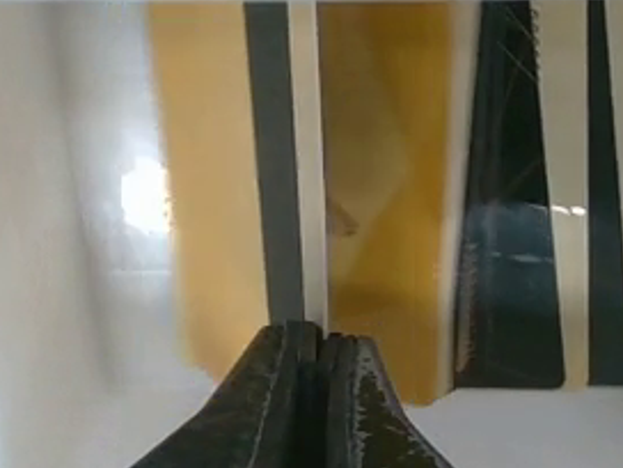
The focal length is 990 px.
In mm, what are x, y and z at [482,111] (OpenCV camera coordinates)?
(29, -21, 167)

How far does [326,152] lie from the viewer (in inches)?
6.77

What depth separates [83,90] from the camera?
0.618 ft

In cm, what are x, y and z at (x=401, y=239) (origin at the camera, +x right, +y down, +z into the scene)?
(1.7, 0.1, 17.7)

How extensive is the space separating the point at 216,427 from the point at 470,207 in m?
0.085

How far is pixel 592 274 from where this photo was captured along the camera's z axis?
178 mm

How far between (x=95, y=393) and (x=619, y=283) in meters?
0.108

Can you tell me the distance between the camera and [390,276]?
0.180m

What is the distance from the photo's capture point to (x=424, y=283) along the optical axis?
0.592 feet

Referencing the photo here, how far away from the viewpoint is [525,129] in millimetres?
167

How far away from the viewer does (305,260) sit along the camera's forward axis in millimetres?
181

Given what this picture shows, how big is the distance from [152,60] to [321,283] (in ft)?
0.167

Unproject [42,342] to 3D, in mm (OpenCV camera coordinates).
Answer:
(-49, 20, 187)

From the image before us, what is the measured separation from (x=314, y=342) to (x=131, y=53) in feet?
0.234

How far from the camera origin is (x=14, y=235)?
0.572 ft

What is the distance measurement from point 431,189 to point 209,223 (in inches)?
1.68

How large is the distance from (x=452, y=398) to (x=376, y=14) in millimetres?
84

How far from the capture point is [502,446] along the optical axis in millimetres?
208
